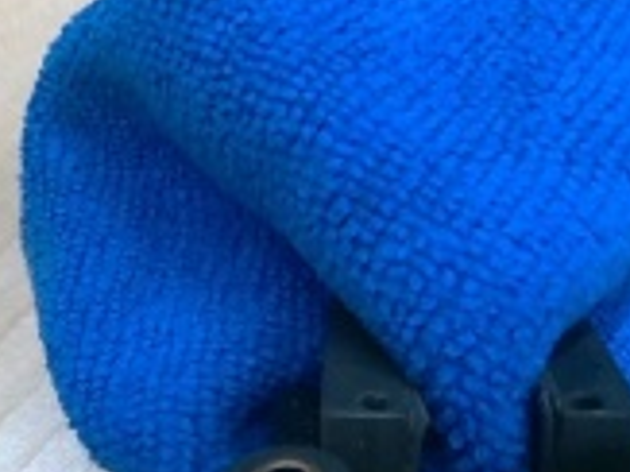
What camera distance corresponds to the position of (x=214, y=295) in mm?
100

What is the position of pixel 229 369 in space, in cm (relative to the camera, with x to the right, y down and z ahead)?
(-1.0, 1.5, 9.6)

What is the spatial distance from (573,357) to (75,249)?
6.1 centimetres

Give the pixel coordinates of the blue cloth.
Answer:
(469, 183)

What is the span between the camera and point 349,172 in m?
0.088

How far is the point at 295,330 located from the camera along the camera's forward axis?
9.7 cm

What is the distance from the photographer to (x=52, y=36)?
0.181m

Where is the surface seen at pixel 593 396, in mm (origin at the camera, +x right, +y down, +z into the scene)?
(25, 15, 74)

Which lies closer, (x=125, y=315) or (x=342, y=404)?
(x=342, y=404)

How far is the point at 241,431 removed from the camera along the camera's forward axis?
95mm

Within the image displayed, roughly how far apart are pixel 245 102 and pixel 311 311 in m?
0.025

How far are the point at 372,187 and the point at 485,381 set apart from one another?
0.023 meters

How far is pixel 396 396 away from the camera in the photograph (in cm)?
7.8

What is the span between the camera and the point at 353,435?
7.4 centimetres

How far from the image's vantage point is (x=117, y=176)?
0.106 metres
